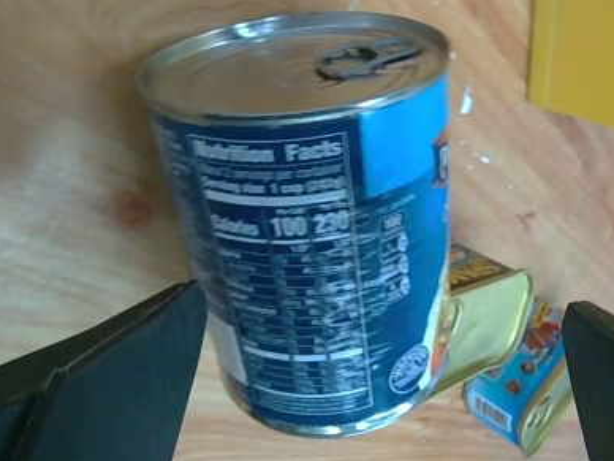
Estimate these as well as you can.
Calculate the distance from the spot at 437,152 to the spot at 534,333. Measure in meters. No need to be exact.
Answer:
0.29 m.
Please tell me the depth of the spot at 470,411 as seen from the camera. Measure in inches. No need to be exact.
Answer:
16 in.
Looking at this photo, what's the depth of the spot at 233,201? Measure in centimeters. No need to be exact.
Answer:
15 cm.
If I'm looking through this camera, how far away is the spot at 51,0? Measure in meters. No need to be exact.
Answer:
0.17 m.
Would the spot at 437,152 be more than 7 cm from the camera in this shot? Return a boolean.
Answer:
True
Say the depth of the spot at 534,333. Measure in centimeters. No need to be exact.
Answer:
41 cm.
